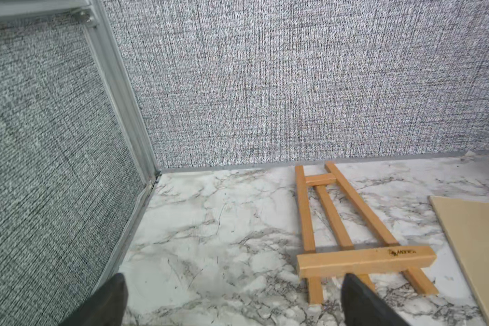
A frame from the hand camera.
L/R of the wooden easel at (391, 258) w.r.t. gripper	Right.
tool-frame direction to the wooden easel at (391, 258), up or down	Down.
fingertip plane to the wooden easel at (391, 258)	16cm.
